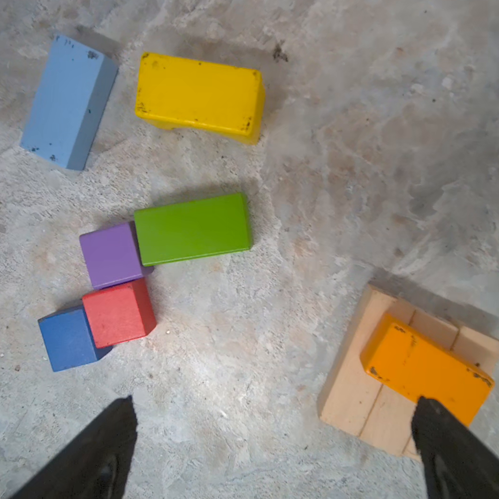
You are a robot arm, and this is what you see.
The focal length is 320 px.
Question: how far forward must the claw go to be level with the orange block at pixel (426,368)
A) 2.8cm
B) 5.2cm
Answer: B) 5.2cm

Question: So is the orange block at pixel (426,368) left of the fingers, or right of them?
A) left
B) right
Answer: B) right

